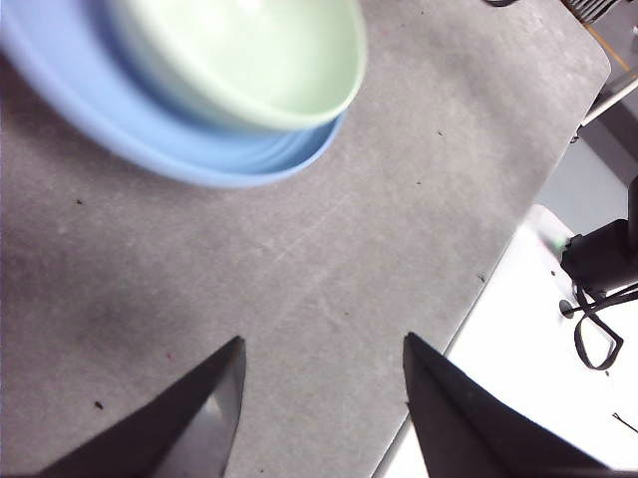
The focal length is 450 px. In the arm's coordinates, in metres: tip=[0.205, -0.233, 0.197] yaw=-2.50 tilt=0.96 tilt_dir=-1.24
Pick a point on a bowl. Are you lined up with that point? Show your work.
Bowl: at (249, 55)
Where the gripper would land if lowered straight down: (208, 436)
Error right in the picture ≈ -0.014 m, ignoring height (the point only appears right of the landing spot because of the viewpoint)
Error up in the picture ≈ 0.252 m
Picture right, in the arm's axes = (cos(yaw), sin(yaw)) = (cos(-2.50), sin(-2.50)) = (-0.801, -0.598)
Picture up, in the arm's axes = (-sin(yaw), cos(yaw)) = (0.598, -0.801)
Move = error right × picture right + error up × picture up = -0.014 × (-0.801, -0.598) + 0.252 × (0.598, -0.801) = (0.162, -0.193) m
Goal = tip + move = (0.205, -0.233) + (0.162, -0.193) = (0.367, -0.426) m
Length of the move = √(0.162² + (-0.193)²) = 0.252 m
Lined up (within 0.02 m)? 0.252 ≥ 0.02, so no
